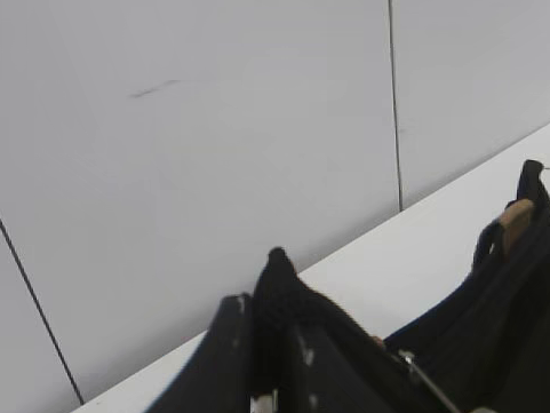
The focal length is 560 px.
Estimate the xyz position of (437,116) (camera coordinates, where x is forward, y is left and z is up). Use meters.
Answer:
(0.680, -0.195, 0.109)

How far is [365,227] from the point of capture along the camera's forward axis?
2.224ft

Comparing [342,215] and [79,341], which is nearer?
[79,341]

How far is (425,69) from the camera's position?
637 millimetres

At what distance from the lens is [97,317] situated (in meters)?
0.503

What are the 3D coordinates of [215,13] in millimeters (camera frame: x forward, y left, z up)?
(461, 49, 160)

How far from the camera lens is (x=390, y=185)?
0.678 metres

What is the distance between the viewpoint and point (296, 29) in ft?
1.689

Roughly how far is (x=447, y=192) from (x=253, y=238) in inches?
10.75

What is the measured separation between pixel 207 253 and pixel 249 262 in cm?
5.6

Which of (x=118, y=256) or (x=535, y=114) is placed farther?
(x=535, y=114)

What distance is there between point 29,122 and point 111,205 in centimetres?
9.7

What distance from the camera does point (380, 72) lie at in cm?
59.9

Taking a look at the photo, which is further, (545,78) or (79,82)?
(545,78)

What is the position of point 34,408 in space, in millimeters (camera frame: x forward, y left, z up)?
(499, 213, -179)

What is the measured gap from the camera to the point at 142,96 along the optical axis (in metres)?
0.450

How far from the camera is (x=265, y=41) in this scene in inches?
19.72

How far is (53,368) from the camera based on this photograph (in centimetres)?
49.6

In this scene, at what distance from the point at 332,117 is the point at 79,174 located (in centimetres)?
26.5

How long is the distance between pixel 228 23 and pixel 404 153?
0.293 metres

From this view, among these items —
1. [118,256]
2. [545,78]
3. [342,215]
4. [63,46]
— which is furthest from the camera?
[545,78]

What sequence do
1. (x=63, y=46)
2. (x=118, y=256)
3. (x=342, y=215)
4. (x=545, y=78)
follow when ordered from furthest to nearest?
1. (x=545, y=78)
2. (x=342, y=215)
3. (x=118, y=256)
4. (x=63, y=46)

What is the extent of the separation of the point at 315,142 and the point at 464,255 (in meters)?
0.196
